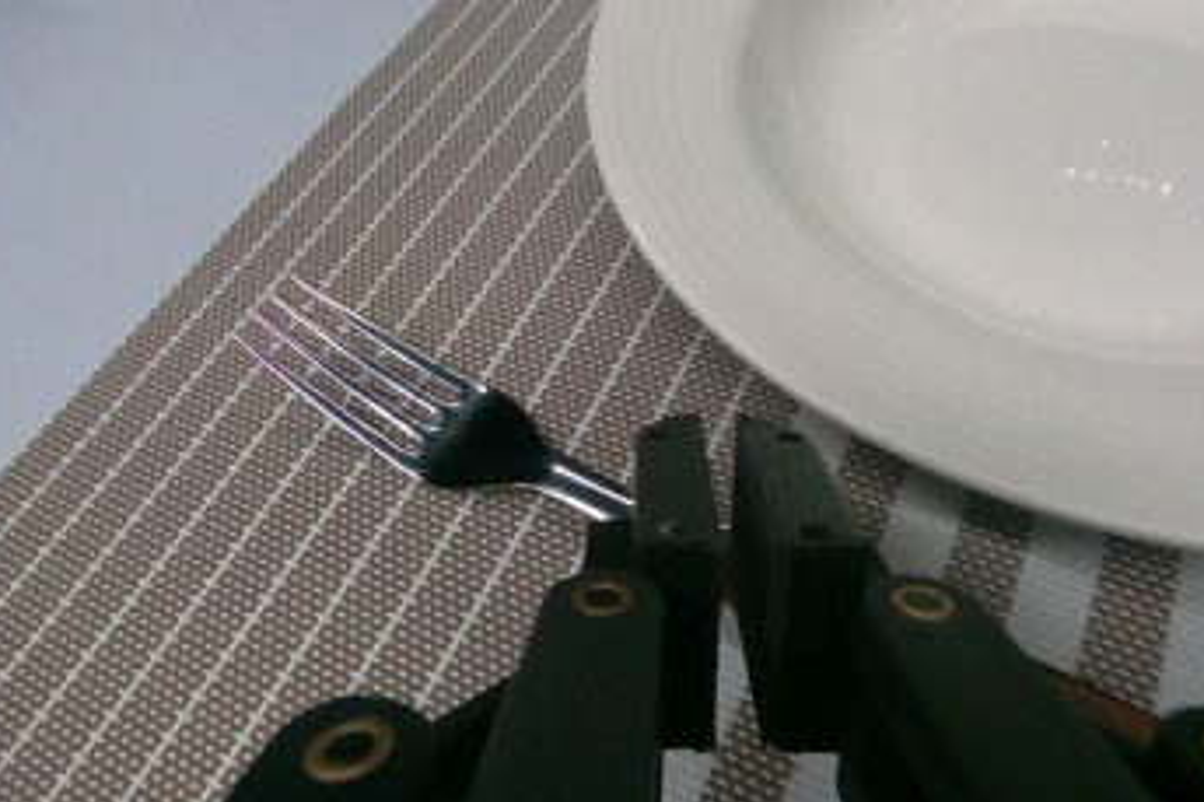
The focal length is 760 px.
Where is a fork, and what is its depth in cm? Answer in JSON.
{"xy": [435, 422], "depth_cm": 15.7}
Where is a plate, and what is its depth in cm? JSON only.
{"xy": [1009, 211], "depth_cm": 15.9}
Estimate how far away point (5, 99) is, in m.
0.236
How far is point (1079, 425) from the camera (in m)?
0.107
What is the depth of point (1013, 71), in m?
0.178
